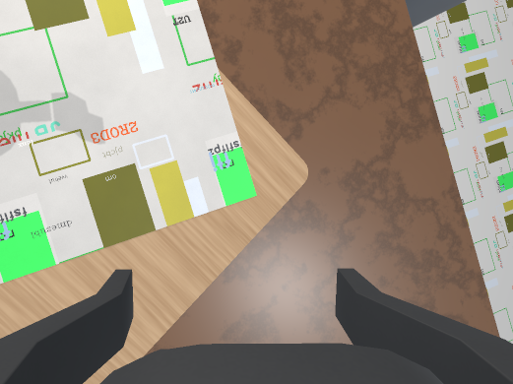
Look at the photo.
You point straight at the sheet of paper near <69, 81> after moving 114 millimeters left and 79 millimeters up.
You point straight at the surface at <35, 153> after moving 137 millimeters left and 25 millimeters up.
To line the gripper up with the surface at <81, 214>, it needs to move 105 millimeters left.
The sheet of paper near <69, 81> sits 304 millimeters from the camera.
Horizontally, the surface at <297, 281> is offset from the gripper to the right.
